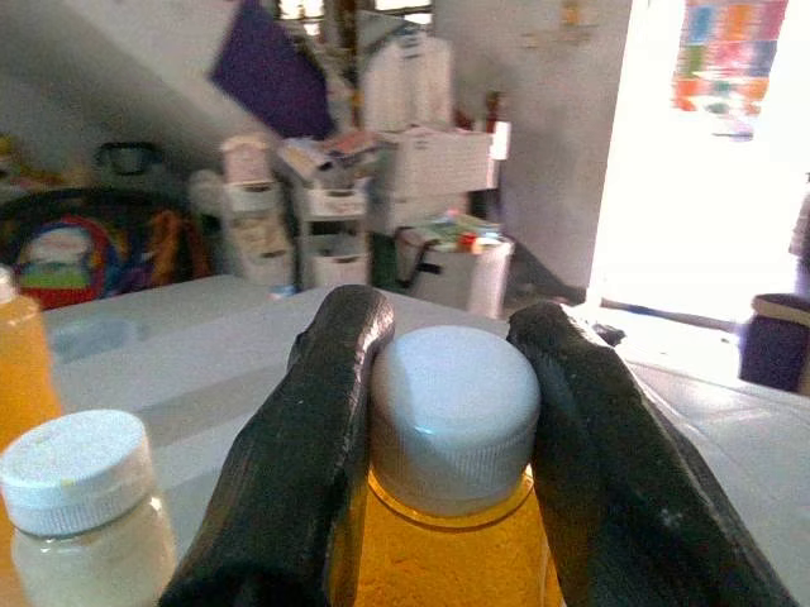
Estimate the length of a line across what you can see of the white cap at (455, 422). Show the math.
Real size ≈ 3.1 cm
Edge pixels: (455, 326), (455, 515)
Size in the image = 515 - 326 = 189 px
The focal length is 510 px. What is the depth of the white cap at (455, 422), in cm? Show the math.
Distance from the camera = focal length · real size / size in the image = 510 · 3.1 / 189 = 8.4 cm
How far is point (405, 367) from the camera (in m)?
0.081
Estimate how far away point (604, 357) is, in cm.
7.4
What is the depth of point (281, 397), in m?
0.065
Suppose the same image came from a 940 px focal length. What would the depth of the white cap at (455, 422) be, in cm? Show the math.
Distance from the camera = focal length · real size / size in the image = 940 · 3.1 / 189 = 15.4 cm
